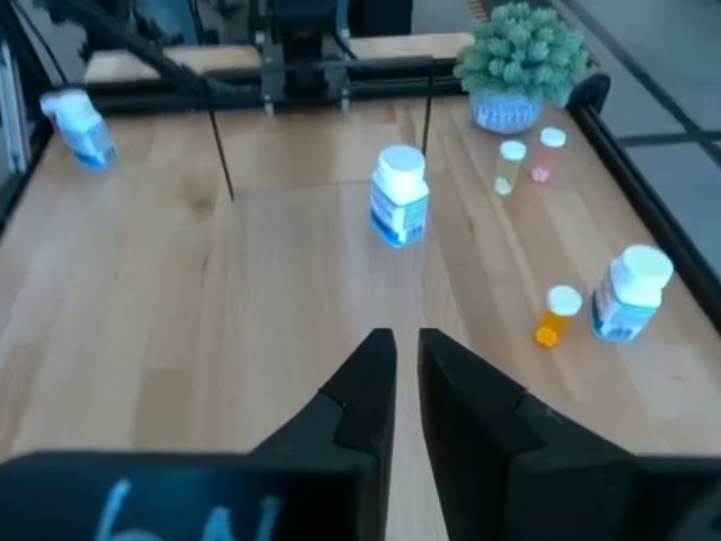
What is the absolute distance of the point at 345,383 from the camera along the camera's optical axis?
0.260ft

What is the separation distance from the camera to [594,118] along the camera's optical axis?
2.178 feet

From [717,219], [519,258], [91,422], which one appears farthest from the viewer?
[717,219]

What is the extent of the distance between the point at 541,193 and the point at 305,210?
28.6 cm

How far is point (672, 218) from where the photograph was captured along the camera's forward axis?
0.54 meters

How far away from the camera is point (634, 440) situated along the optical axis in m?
0.40

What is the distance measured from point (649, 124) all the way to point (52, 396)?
2440 mm

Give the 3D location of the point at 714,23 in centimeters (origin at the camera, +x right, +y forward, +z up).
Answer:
(205.7, 287.0, 143.3)

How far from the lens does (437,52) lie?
0.80 m

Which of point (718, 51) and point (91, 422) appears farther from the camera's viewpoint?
point (718, 51)

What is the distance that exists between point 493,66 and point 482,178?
0.13 metres

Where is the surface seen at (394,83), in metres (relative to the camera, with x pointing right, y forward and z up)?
(0.050, 0.728, 0.275)

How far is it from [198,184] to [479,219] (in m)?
0.34

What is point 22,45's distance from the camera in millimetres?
631

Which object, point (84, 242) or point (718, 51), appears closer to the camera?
point (84, 242)

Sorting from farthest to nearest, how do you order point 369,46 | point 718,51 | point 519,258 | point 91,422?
point 718,51, point 369,46, point 519,258, point 91,422

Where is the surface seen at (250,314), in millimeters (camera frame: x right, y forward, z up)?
(-94, 422, -38)

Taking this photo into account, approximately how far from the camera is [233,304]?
0.43 meters

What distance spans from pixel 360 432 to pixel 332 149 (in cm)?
61.3

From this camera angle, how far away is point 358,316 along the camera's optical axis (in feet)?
1.38

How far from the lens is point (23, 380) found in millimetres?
429

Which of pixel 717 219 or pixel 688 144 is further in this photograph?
pixel 688 144

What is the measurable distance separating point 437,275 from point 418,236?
46mm
